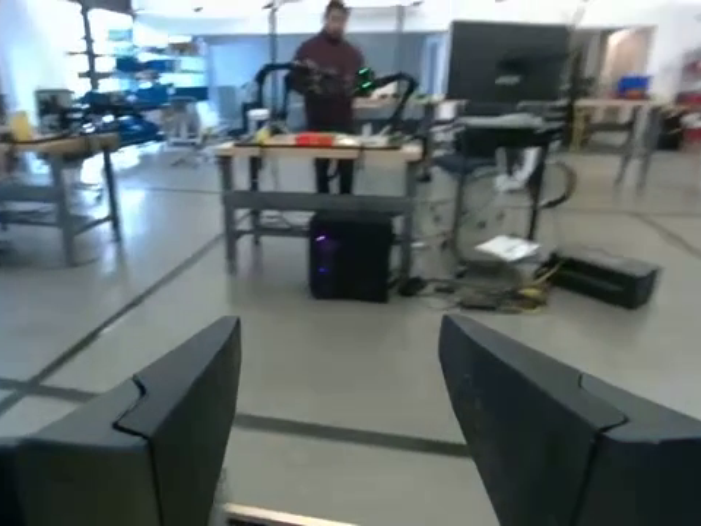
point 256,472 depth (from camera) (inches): 58
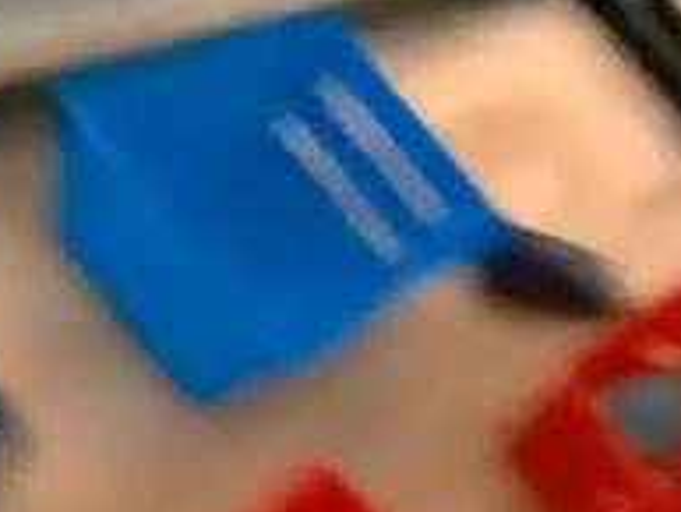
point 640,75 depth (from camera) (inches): 30
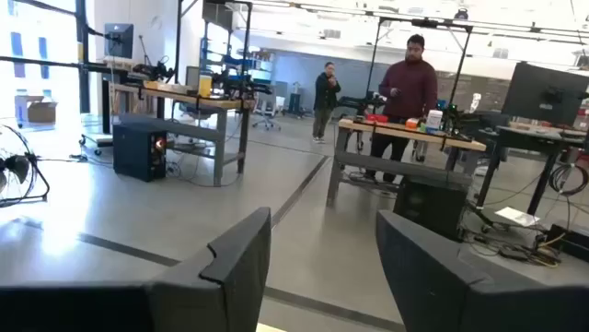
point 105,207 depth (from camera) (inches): 83
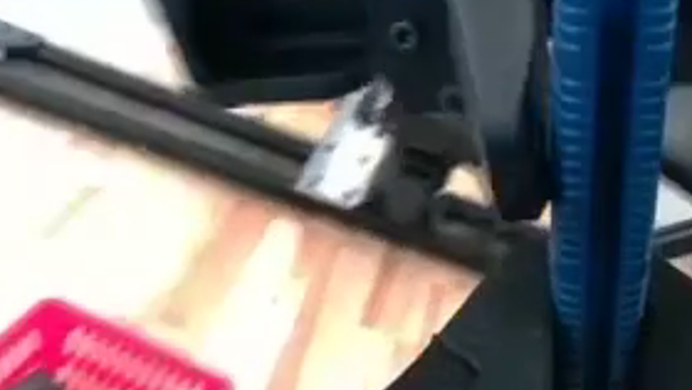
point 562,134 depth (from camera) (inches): 3
